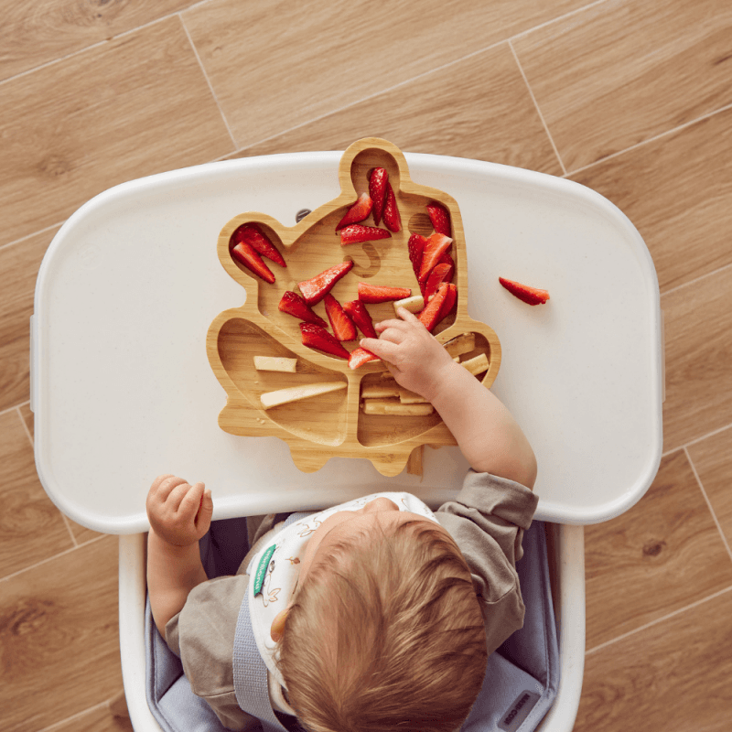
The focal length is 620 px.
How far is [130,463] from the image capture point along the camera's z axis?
74 centimetres

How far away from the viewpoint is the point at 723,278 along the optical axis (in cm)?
125

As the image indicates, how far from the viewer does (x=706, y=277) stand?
4.09 ft

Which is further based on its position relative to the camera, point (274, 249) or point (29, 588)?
point (29, 588)

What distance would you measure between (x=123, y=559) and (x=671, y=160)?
121cm

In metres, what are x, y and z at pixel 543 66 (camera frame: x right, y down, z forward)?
(0.35, -0.59, 1.22)

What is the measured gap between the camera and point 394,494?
2.32 ft

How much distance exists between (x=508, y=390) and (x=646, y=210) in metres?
0.71

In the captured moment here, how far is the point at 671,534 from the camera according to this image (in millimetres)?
1256

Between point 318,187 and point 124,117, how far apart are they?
25.7 inches

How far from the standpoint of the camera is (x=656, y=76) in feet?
4.00

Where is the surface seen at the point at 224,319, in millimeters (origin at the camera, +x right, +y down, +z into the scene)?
(-152, -50, 667)

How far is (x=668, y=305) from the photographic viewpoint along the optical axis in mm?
1249

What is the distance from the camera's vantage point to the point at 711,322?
4.09 ft

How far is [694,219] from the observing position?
124 cm

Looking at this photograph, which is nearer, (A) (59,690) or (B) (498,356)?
(B) (498,356)

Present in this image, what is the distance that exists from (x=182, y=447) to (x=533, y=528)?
439 mm

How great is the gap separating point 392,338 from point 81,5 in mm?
1005

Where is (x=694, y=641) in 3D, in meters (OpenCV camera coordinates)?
(0.67, 0.56, 1.27)

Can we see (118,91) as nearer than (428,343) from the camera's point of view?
No

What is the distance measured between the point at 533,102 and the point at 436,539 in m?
0.97
